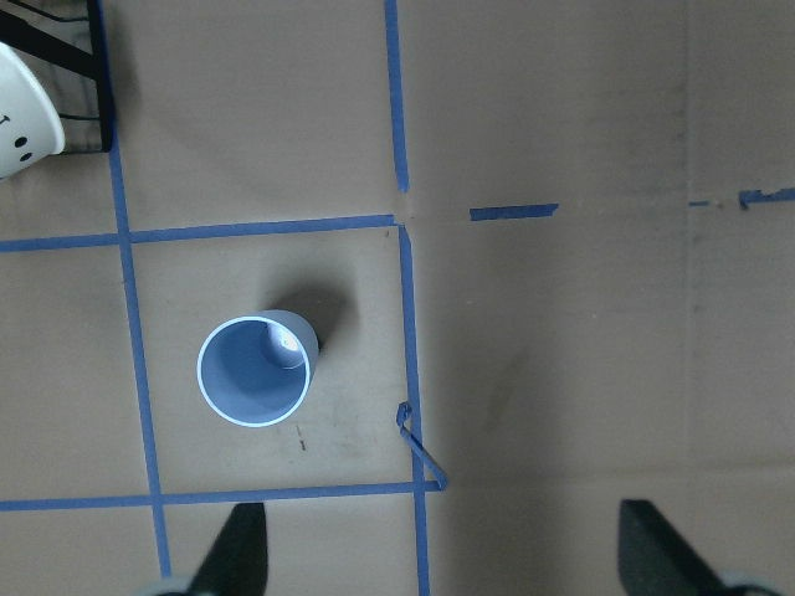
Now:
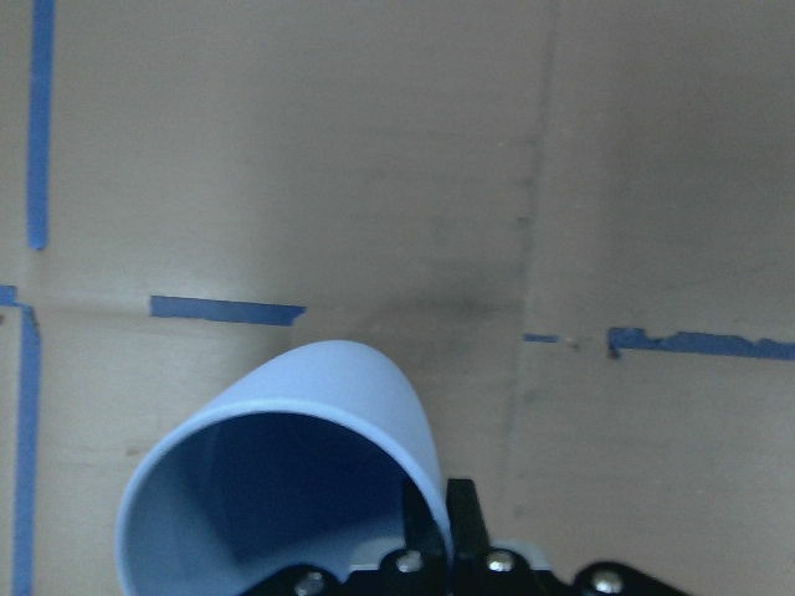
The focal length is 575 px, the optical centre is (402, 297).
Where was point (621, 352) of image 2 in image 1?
[749, 205]
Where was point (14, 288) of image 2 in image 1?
[392, 215]
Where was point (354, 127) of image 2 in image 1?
[577, 95]
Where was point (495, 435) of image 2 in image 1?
[677, 265]
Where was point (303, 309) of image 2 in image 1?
[557, 205]
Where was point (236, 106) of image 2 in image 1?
[509, 93]
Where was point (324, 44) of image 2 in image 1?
[556, 49]
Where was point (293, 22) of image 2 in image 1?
[537, 40]
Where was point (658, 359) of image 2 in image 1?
[770, 206]
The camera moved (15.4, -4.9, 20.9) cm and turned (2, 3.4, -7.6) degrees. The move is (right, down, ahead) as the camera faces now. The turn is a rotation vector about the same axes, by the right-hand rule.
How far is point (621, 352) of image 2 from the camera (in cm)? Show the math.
In image 1: (749, 205)
Lens distortion: small
Without the rotation = (749, 205) rotated by (-2, -3.4, 7.6) degrees = (710, 271)
Shift in x = 710 - 621 = 89 px
Pixels from centre = 710 - 402 = 308 px
Depth = (focal length * move right - pixels from centre * move ahead) / shift = (575 * 15.4 - 308 * 20.9) / 89 = (8855 - 6437.2) / 89 = 2417.8 / 89 = 27.2 cm
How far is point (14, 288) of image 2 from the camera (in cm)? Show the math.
In image 1: (392, 215)
Lens distortion: small
Without the rotation = (392, 215) rotated by (-2, -3.4, 7.6) degrees = (368, 232)
Shift in x = 368 - 14 = 354 px
Pixels from centre = 368 - 402 = -34 px
Depth = (focal length * move right - pixels from centre * move ahead) / shift = (575 * 15.4 - (-34) * 20.9) / 354 = (8855 - (-710.6)) / 354 = 9565.6 / 354 = 27.0 cm
